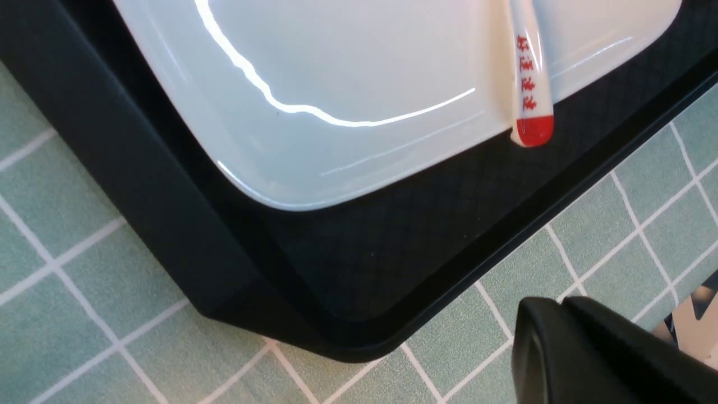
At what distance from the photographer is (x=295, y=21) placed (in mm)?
197

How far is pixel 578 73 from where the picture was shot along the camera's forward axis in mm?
238

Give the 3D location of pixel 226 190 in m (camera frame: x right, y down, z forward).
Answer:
(-0.051, -0.007, 0.192)

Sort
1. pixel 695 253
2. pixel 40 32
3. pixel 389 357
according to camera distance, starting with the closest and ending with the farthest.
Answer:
pixel 40 32 → pixel 389 357 → pixel 695 253

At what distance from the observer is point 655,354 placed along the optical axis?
3.50 inches

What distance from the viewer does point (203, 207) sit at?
0.179 metres

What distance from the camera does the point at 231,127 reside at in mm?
188

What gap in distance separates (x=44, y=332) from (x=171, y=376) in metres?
0.051

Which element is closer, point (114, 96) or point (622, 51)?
point (114, 96)

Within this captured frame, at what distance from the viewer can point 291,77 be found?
19.7cm

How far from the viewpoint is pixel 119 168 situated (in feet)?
0.550

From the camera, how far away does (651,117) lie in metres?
0.272

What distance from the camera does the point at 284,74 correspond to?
19.6cm

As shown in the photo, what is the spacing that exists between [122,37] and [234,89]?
0.040m

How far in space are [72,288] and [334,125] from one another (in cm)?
11.9

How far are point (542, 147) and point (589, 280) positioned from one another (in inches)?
3.14

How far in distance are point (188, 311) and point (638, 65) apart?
0.838 ft

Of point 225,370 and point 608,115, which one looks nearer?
point 225,370

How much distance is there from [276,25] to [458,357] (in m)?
0.176

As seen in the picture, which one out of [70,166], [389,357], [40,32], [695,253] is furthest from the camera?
[695,253]

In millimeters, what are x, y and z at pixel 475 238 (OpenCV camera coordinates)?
(55, 15, 245)

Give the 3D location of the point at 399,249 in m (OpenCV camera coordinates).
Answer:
(0.017, 0.019, 0.232)

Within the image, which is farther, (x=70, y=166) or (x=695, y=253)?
(x=695, y=253)
